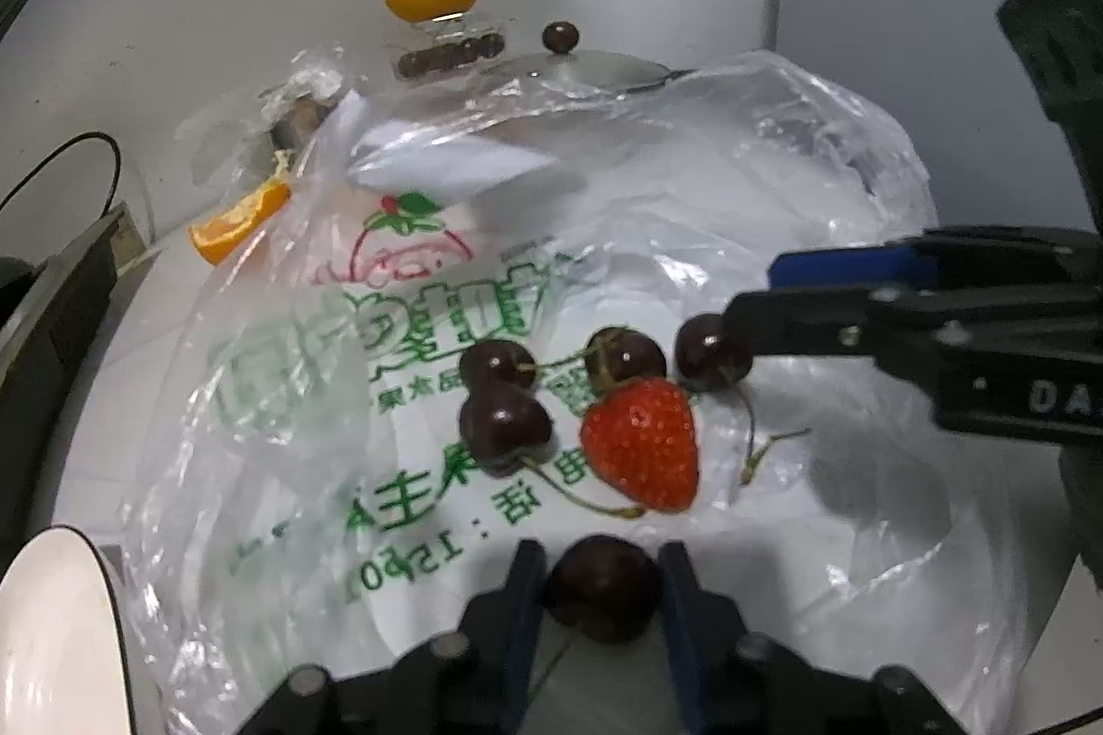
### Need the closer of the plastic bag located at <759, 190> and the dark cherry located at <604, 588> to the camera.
dark cherry

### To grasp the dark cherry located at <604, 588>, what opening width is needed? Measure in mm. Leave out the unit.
27

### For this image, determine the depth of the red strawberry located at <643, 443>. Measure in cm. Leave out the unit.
13.0

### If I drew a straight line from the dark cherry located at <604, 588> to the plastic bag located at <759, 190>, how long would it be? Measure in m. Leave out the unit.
0.162

